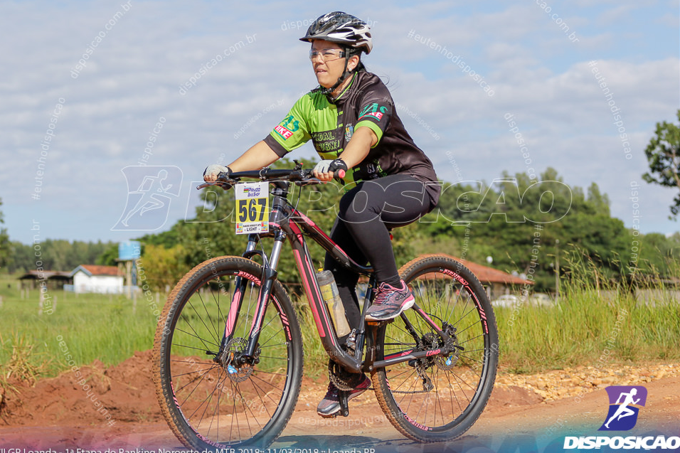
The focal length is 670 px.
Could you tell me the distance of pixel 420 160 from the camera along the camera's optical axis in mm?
4133

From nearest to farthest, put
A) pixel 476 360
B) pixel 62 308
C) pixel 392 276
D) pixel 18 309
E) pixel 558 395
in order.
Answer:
pixel 392 276 → pixel 476 360 → pixel 558 395 → pixel 18 309 → pixel 62 308

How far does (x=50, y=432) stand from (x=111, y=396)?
1.60 metres

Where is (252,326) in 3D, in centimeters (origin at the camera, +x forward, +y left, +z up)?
(340, 44, -51)

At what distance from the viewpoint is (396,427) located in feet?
13.4

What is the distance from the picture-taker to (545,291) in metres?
8.73

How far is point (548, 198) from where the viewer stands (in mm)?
71852

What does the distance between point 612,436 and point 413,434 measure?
1.15 meters

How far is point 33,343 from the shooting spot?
688 cm

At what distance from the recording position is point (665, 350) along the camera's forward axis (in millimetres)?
7027

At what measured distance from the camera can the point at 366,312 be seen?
3.90m

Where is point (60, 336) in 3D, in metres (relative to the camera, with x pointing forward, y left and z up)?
(8.83, 3.68, -1.45)

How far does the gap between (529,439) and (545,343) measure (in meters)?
3.23

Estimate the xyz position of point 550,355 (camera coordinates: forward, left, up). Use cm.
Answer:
(686, -215, -132)

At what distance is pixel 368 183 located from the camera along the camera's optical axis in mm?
3818

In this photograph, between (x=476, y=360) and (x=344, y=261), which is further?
(x=476, y=360)

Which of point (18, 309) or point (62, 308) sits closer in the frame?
point (18, 309)

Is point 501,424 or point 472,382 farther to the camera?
point 472,382

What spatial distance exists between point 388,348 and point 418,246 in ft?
144

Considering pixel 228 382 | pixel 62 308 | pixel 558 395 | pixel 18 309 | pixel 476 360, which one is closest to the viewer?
pixel 476 360

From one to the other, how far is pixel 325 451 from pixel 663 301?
549 centimetres

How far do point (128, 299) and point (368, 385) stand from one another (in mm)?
16075

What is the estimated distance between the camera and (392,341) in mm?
4425
